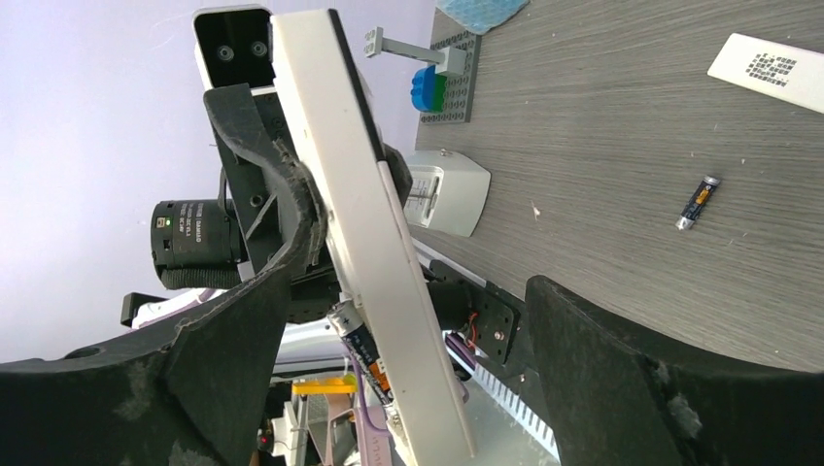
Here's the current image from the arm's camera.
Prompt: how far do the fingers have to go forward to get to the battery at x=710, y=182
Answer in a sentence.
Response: Looking down the gripper's axis, the fingertips are behind the battery at x=710, y=182 by 13.2 centimeters.

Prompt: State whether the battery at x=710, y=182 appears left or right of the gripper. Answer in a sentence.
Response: To grasp the battery at x=710, y=182, the jaws have to slide right.

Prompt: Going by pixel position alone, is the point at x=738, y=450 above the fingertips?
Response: No.

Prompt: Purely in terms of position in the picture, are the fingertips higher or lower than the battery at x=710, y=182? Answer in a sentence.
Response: The fingertips are lower in the picture.

